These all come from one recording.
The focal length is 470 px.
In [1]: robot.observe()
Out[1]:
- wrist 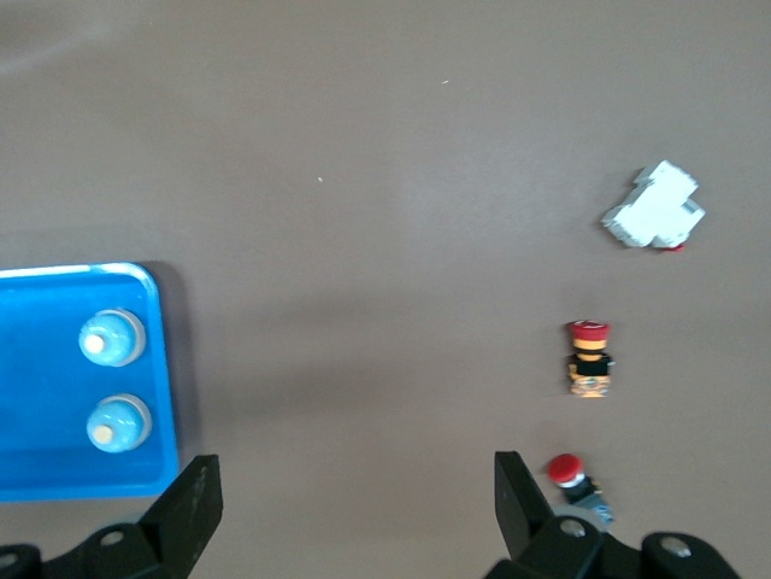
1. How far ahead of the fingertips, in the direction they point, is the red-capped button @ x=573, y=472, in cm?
Around 31 centimetres
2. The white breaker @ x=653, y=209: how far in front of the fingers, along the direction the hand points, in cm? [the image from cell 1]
Around 31 centimetres
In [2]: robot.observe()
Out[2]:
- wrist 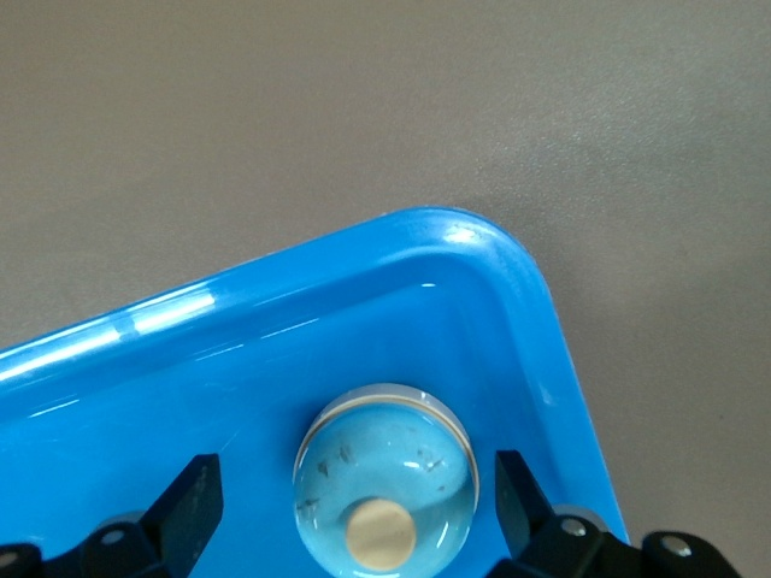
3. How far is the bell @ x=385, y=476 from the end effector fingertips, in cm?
Around 3 centimetres
